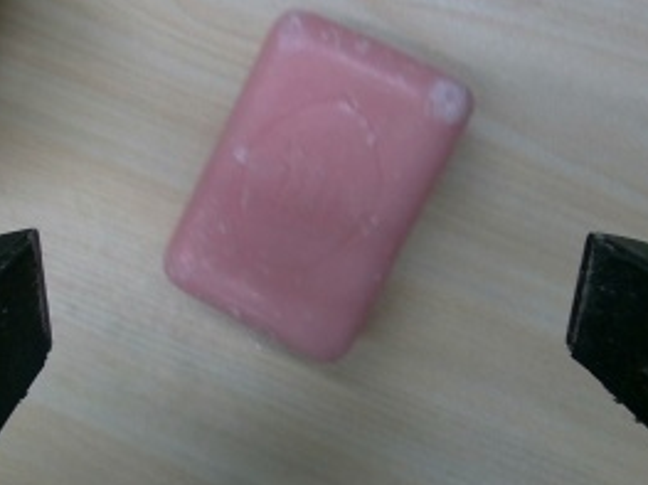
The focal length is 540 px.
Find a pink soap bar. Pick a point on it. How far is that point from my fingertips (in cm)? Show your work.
Where the fingertips would meet: pixel (300, 245), depth ~ 11.2 cm
Pink soap bar: pixel (348, 121), depth ~ 12.7 cm
Ahead = object depth - fingertip depth = 12.7 - 11.2 = 1.5 cm
Right of the fingertips ~ 1.3 cm
Down from the fingertips ~ -2.8 cm
Total distance = sqrt(ahead**2 + right**2 + down**2) = sqrt(1.5**2 + 1.3**2 + (-2.8)**2) = 3.4 cm
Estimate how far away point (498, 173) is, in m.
0.148
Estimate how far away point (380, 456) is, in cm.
15.7
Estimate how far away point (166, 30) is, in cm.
16.0
